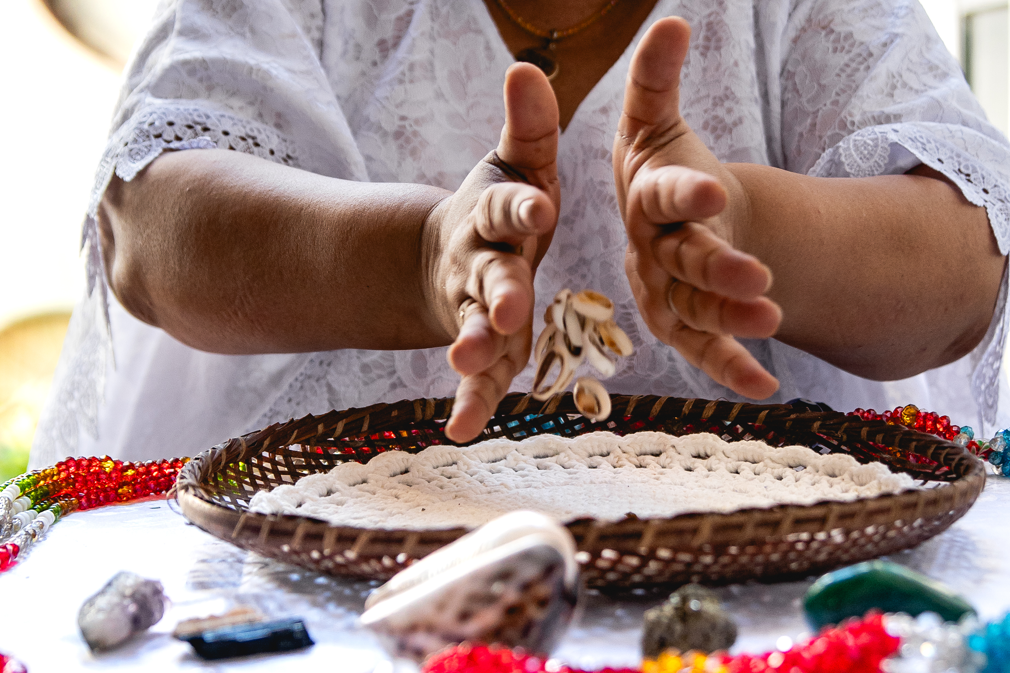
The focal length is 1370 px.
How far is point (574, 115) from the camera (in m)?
1.141
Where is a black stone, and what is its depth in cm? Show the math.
Pixel: (251, 639)
Endpoints: (181, 640), (308, 634)
Size in pixels = √((308 - 181)² + (640 - 634)²) = 127 px
Physical size ≈ 5.3 cm
Depth = focal length · physical size / size in pixels = 1370 · 5.3 / 127 = 57.2 cm
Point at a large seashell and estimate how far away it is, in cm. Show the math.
Pixel: (483, 591)
Endpoints: (362, 625), (575, 563)
Size in pixels = √((575 - 362)² + (625 - 563)²) = 222 px
Physical size ≈ 8.5 cm
Depth = focal length · physical size / size in pixels = 1370 · 8.5 / 222 = 52.5 cm
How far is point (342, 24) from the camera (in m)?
1.171
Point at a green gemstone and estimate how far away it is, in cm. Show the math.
Pixel: (880, 594)
Endpoints: (806, 594), (973, 607)
Size in pixels = √((973 - 806)² + (607 - 594)²) = 168 px
Physical size ≈ 6.7 cm
Depth = focal length · physical size / size in pixels = 1370 · 6.7 / 168 = 54.6 cm
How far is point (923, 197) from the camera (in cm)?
106.6
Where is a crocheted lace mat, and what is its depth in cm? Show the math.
Pixel: (576, 479)
Endpoints: (255, 498), (913, 479)
Size in pixels = √((913 - 255)² + (498 - 479)²) = 658 px
Physical size ≈ 37.7 cm
Depth = focal length · physical size / size in pixels = 1370 · 37.7 / 658 = 78.5 cm
